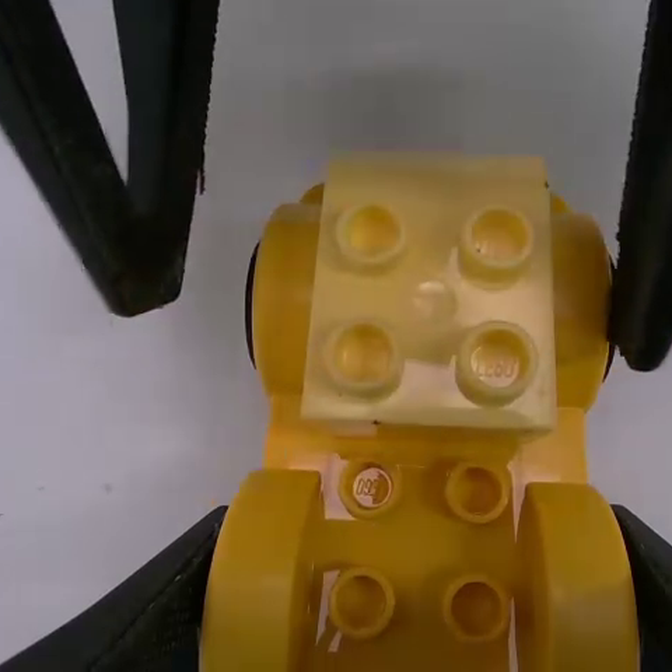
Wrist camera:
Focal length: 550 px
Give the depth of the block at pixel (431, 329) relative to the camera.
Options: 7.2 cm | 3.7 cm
7.2 cm
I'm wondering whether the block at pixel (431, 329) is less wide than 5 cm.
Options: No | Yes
Yes
